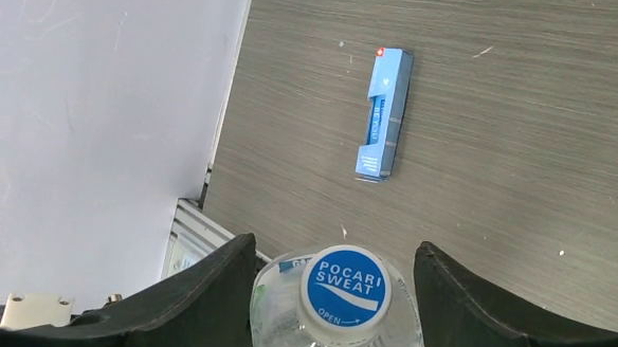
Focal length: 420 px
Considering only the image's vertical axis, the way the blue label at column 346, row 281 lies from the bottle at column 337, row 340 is up.
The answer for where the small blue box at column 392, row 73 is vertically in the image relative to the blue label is up.
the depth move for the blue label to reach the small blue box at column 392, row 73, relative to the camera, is farther
